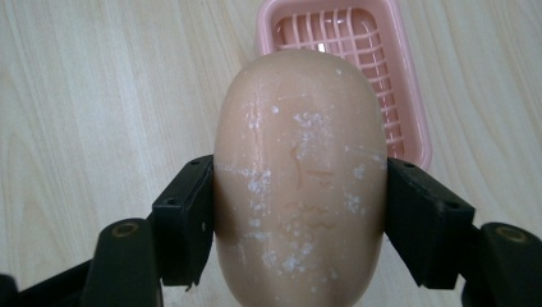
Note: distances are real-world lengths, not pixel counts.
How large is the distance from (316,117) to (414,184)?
0.107 ft

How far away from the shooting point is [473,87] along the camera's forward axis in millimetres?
194

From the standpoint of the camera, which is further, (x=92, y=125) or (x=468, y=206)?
(x=92, y=125)

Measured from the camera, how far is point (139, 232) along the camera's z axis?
0.207 feet

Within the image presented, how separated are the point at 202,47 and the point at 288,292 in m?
0.17

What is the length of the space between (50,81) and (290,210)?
193 millimetres

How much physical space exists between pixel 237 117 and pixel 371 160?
3.8 centimetres

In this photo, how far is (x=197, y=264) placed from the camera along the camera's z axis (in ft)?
0.24

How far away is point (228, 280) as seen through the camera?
0.08m

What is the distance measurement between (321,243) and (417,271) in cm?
2.7

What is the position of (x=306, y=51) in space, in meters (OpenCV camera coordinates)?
(0.010, -0.029, 0.080)

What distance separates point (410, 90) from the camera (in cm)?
15.5

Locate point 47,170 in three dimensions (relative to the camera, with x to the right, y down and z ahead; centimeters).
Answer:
(-13.9, 1.1, 17.2)

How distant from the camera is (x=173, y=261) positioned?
6.7 centimetres

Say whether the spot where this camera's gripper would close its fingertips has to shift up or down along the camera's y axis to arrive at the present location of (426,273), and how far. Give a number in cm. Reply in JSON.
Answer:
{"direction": "down", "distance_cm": 2.3}

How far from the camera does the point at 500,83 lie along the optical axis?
19.5cm

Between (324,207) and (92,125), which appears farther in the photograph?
(92,125)

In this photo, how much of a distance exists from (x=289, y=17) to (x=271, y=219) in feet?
0.44

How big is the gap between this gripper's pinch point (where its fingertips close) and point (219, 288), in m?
0.10

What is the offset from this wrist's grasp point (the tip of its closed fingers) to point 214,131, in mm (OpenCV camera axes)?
(-45, -21, 68)

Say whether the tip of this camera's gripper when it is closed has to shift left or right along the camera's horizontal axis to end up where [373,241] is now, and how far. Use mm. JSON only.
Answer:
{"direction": "right", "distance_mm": 20}

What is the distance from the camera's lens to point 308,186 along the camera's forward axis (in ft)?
0.23

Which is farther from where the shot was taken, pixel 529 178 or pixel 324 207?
pixel 529 178

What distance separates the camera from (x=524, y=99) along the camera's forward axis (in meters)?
0.20

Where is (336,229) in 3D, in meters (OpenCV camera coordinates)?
(0.017, 0.019, 0.070)
